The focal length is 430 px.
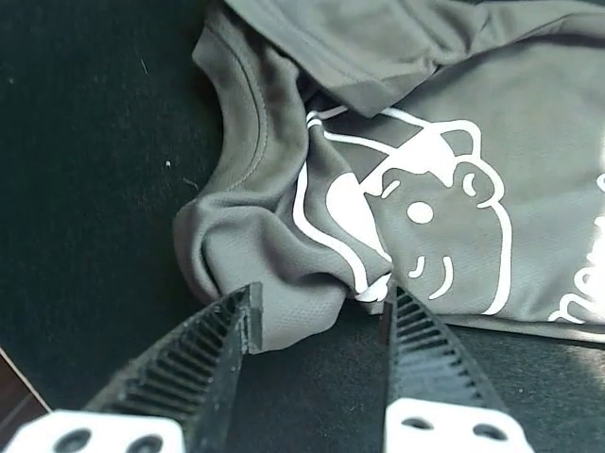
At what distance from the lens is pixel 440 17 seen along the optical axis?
18.5 cm

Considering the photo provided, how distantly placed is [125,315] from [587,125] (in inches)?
8.82

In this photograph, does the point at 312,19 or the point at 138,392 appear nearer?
the point at 138,392

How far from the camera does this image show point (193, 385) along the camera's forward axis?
0.087 m

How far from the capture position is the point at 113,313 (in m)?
0.214

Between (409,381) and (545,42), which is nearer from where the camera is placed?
(409,381)

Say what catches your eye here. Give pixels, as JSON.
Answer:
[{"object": "dark shirt", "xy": [444, 142]}]

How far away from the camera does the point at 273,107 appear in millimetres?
176

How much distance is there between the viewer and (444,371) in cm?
9.1

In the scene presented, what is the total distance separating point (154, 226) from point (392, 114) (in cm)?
12.3

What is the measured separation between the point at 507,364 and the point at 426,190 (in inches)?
3.15

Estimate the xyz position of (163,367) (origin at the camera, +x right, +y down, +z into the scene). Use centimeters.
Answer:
(-2.7, 3.1, 9.0)

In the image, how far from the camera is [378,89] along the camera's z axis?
177mm

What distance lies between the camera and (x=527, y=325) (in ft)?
0.576

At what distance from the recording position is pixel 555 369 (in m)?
0.176

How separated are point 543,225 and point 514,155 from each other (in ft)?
0.101

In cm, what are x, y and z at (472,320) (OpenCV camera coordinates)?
(7.3, 4.1, 17.6)
